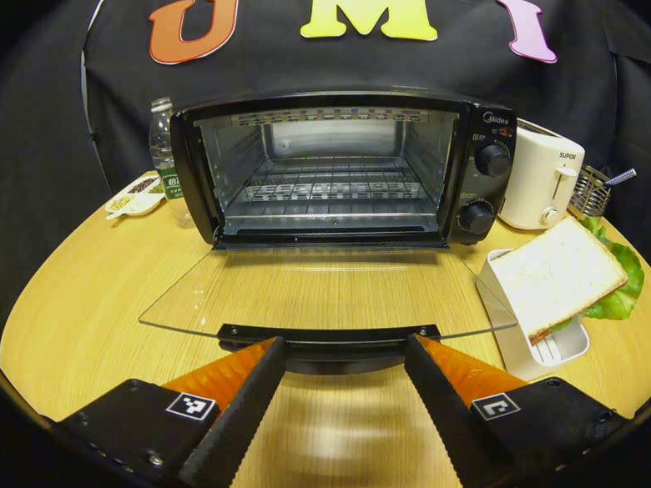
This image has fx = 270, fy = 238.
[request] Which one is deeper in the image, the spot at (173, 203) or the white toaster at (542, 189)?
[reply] spot at (173, 203)
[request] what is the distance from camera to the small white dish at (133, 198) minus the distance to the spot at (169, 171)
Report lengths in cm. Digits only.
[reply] 12.6
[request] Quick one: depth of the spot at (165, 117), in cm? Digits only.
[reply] 27.4
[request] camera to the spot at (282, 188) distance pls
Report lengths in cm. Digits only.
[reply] 36.4
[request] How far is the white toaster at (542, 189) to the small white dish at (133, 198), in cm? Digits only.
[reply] 70.3
